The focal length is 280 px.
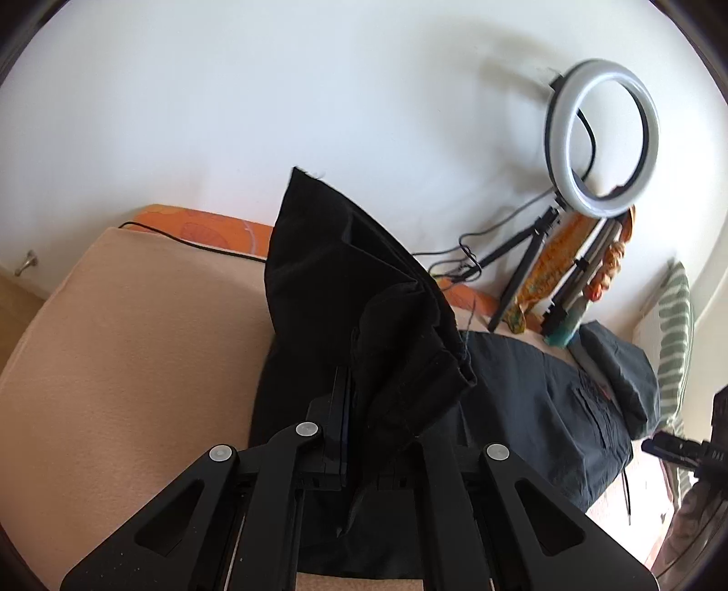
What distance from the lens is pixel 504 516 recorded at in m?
0.041

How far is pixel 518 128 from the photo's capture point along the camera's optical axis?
0.284m

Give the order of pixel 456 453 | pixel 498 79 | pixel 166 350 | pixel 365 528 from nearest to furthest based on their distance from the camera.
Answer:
pixel 456 453
pixel 365 528
pixel 166 350
pixel 498 79

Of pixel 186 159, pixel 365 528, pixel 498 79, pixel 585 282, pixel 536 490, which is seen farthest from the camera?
pixel 585 282

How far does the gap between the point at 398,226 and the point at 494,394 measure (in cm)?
25.8

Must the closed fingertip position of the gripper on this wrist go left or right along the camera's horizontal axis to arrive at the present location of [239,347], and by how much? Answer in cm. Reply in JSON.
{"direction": "left", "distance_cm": 9.8}

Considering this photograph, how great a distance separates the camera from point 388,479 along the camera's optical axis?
2.55 inches

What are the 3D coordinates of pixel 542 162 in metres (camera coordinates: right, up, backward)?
(0.273, 0.205, -0.312)

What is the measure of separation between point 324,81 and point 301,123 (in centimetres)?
6.2

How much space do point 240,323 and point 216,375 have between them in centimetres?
5.9

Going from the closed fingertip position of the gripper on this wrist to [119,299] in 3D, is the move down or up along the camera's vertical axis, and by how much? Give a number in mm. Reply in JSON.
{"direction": "up", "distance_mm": 35}

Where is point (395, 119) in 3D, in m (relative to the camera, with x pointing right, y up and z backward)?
(0.044, 0.221, -0.288)

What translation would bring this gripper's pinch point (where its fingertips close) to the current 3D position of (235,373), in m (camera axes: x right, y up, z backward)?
(-0.094, -0.021, -0.062)

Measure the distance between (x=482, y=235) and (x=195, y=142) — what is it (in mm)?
441

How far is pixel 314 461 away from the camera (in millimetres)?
66

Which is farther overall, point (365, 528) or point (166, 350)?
point (166, 350)

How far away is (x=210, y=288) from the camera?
9.70 inches

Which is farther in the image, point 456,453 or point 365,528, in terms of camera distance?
point 365,528

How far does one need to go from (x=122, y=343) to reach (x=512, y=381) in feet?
1.307

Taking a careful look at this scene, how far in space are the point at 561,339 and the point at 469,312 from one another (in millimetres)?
207

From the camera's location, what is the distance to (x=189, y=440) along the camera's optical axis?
14.0 cm

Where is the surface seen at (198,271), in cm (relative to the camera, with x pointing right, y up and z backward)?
(-16.8, 3.0, -25.8)

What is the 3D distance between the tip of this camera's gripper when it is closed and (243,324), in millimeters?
144

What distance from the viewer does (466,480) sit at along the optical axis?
5.9cm

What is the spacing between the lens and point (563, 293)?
1.320ft

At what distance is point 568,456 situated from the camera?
22.3cm

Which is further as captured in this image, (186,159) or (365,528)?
(186,159)
